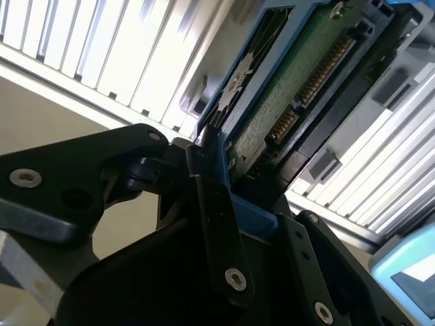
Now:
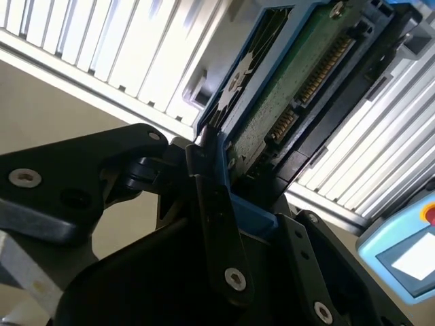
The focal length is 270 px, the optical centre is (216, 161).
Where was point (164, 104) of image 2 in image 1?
[159, 113]
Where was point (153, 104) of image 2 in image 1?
[147, 113]
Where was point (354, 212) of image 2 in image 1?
[367, 228]
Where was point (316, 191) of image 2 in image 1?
[326, 207]
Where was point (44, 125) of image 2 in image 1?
[28, 136]
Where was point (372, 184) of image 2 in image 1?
[388, 199]
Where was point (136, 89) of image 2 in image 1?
[129, 97]
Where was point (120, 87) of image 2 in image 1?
[111, 95]
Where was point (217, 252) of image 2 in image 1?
on the gripper
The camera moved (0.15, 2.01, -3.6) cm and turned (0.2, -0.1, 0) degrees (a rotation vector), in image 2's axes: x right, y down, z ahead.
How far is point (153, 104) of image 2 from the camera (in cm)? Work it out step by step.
Match in image 1: (147, 113)
Lens distortion: small
Corrected for the turn = (147, 113) rotated by (-0.2, 0.1, 0) degrees = (148, 114)
Shift in y = 114 - 104 = 10 px
Pixels from centre = 114 - 161 = -47 px
Depth = (focal length * move down - pixels from centre * move ahead) / shift = (270 * 2.01 - (-47) * (-3.6)) / 10 = (542.7 - 169.2) / 10 = 373.5 / 10 = 37.4 cm
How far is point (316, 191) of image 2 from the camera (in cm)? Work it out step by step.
Match in image 1: (326, 207)
Lens distortion: small
Corrected for the turn = (326, 207) rotated by (-0.2, 0.1, 0) degrees = (327, 208)
Shift in y = 208 - 191 = 17 px
Pixels from centre = 208 - 161 = 47 px
Depth = (focal length * move down - pixels from centre * move ahead) / shift = (270 * 2.01 - 47 * (-3.6)) / 17 = (542.7 - (-169.2)) / 17 = 711.9 / 17 = 41.9 cm
